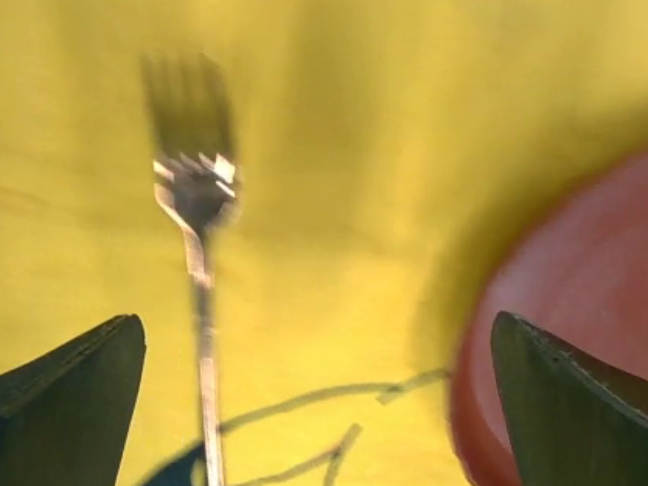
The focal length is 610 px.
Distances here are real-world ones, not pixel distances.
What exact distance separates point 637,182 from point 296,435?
15.0 centimetres

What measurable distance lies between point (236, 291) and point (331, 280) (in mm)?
33

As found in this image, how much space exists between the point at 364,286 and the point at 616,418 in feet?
0.403

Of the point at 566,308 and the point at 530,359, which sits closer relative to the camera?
the point at 530,359

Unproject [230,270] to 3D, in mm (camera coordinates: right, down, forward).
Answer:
(-31, 9, 204)

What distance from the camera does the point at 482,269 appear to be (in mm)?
205

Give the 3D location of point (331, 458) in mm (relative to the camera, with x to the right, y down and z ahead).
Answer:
(3, 86, 241)

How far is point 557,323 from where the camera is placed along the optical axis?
0.210 metres

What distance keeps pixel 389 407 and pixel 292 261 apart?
7.2 centimetres

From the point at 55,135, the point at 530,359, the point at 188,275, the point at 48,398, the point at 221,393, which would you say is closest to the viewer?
the point at 48,398

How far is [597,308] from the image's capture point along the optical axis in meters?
0.209

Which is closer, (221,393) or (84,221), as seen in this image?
(84,221)

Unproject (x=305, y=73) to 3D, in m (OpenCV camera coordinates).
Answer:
(-0.005, -0.049, 0.176)

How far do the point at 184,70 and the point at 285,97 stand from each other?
0.098 ft

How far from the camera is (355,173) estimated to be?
18.9cm

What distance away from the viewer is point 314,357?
0.219 metres

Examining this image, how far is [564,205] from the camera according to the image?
0.195 m

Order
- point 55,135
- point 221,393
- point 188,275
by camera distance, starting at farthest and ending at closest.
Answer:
point 221,393, point 188,275, point 55,135

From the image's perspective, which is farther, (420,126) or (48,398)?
(420,126)

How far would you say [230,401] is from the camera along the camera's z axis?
227 mm

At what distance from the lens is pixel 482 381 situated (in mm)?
216

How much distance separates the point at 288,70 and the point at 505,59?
0.063 meters

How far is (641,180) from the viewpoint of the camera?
0.624 ft
